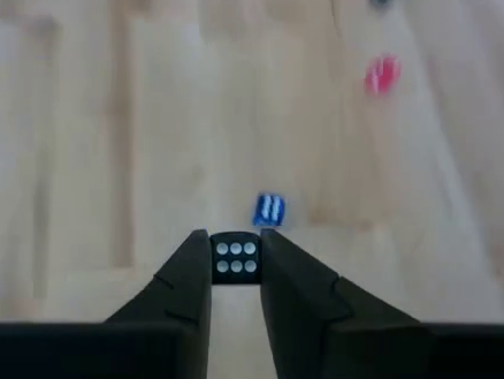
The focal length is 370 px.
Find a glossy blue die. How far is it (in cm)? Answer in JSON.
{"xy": [272, 204], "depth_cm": 18.0}
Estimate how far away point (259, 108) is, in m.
0.212
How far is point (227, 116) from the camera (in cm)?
21.0
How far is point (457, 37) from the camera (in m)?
0.237
